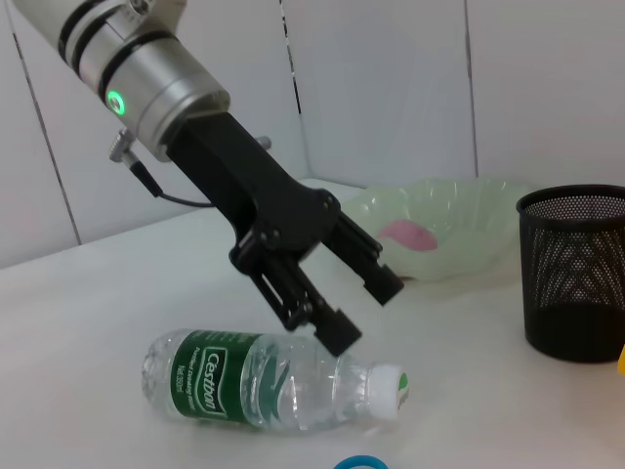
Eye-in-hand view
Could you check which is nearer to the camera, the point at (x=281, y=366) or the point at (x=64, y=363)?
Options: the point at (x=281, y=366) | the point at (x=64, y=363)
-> the point at (x=281, y=366)
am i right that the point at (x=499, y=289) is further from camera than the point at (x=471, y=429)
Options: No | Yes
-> Yes
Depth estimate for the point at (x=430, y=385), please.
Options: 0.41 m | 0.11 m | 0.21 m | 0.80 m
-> 0.41 m
